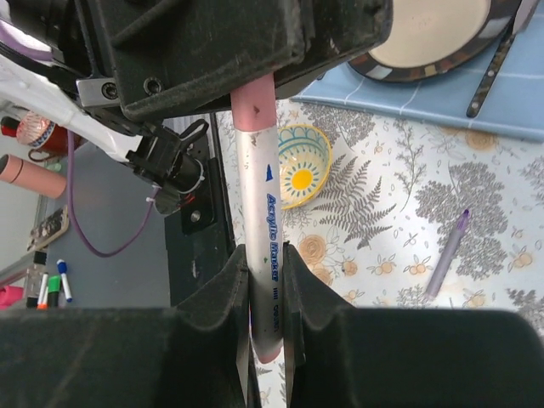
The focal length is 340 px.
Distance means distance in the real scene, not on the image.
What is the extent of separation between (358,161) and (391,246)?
0.125 m

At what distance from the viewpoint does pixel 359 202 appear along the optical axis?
1.405 ft

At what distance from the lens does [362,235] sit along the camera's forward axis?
41.2 centimetres

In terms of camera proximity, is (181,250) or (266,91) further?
(181,250)

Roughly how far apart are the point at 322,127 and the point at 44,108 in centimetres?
35.8

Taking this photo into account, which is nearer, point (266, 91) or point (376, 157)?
point (266, 91)

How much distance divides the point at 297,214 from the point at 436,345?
0.436 meters

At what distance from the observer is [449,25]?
1.432 ft

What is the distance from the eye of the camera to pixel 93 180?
78.4cm

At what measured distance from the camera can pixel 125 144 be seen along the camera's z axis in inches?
17.63

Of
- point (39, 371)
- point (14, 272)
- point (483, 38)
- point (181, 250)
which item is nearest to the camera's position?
point (39, 371)

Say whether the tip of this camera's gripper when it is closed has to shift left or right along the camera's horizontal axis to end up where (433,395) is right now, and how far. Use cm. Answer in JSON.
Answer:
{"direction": "right", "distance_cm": 1.6}

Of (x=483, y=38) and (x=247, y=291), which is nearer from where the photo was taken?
(x=247, y=291)

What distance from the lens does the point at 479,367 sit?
0.031 meters

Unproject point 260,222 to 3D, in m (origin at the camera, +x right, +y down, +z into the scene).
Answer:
(-0.004, 0.004, 0.101)

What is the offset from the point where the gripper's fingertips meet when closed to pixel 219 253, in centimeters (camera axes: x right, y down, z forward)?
(-8.0, 5.2, 36.6)

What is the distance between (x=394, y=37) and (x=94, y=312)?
0.542 meters

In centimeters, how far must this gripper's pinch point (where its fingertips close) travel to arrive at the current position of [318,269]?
28.9

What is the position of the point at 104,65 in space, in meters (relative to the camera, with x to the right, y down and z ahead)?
(-0.060, -0.051, 0.119)

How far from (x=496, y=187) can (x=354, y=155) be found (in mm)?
172

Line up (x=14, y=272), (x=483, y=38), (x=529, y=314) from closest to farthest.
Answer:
(x=529, y=314) < (x=483, y=38) < (x=14, y=272)

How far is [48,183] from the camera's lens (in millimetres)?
808

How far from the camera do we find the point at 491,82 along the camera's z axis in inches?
15.19

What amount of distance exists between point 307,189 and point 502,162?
22.9 centimetres

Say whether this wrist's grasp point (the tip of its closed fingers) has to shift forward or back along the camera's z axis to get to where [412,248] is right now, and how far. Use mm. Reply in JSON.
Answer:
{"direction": "forward", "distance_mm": 228}

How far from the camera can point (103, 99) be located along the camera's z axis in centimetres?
11.8

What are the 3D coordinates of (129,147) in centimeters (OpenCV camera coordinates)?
(-19.4, -8.2, 45.2)
